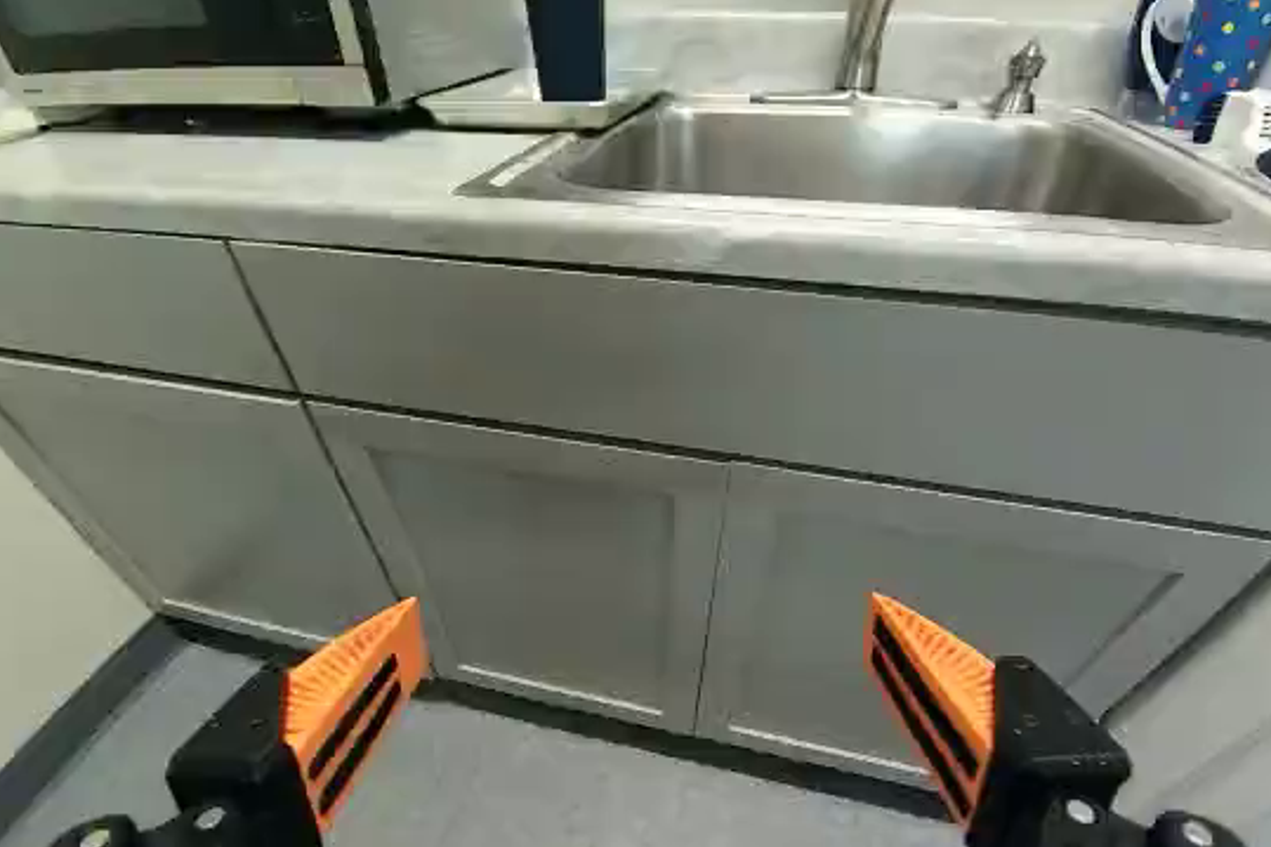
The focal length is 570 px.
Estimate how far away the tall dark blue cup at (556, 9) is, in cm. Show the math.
Real size ≈ 7.6 cm
Edges: (526, 10), (601, 8)
Apparent size = √((601 - 526)² + (10 - 8)²) = 75 px
Distance = focal length · real size / apparent size = 570 · 7.6 / 75 = 57.8 cm
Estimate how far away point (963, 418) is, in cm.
43.1
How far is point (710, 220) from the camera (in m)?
0.390
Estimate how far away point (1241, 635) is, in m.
0.480
